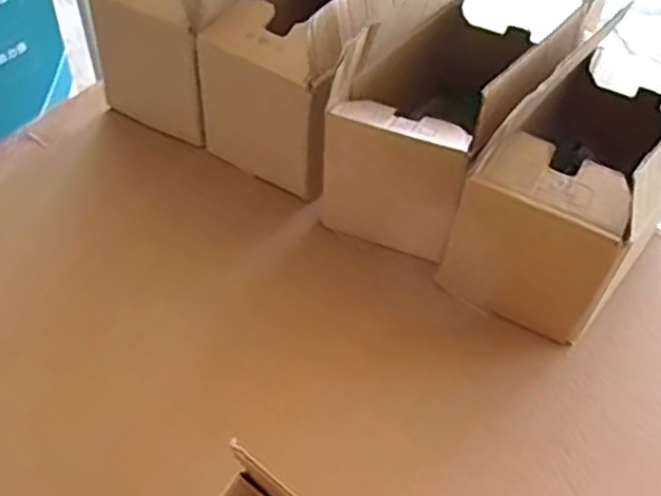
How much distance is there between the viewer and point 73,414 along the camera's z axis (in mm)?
649

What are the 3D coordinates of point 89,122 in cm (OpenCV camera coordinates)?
(-27.0, -14.1, 80.8)

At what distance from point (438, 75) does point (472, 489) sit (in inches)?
15.98

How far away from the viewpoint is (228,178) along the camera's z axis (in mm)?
784

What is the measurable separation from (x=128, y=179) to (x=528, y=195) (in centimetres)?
41.7

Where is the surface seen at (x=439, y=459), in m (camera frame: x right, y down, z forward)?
(0.093, 0.179, 0.628)

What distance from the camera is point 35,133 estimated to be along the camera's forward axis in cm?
79.4

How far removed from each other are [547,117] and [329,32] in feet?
0.827

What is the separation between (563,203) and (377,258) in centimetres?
20.9

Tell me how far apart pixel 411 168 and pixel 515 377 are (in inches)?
8.62

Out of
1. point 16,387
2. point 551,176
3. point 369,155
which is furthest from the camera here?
point 369,155

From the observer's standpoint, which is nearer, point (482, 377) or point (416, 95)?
point (482, 377)

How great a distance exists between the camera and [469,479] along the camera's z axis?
61.6cm

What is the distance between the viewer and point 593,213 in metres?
0.559

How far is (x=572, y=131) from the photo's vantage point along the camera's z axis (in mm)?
720

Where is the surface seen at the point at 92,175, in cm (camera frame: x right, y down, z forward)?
(-25.2, -7.7, 76.8)

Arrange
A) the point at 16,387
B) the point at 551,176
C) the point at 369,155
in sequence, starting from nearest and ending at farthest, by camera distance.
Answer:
1. the point at 551,176
2. the point at 16,387
3. the point at 369,155

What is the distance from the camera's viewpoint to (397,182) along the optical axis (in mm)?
716

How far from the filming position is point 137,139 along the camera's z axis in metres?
0.803

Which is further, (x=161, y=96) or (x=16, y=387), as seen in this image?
(x=161, y=96)

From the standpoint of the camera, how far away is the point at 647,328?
68.7 centimetres

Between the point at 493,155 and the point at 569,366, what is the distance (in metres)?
0.215

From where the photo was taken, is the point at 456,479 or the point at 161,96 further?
the point at 161,96
